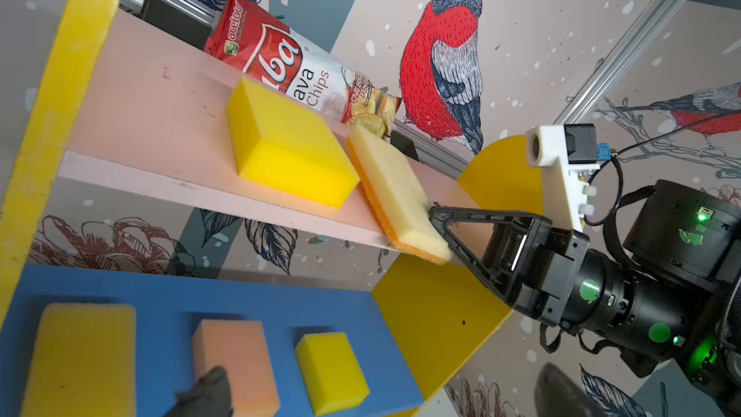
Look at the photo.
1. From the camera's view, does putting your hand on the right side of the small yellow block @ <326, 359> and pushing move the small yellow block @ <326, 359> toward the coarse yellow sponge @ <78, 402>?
yes
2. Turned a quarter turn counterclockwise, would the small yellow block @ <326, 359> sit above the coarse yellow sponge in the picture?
yes
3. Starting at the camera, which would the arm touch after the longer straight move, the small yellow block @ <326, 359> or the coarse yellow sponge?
the small yellow block
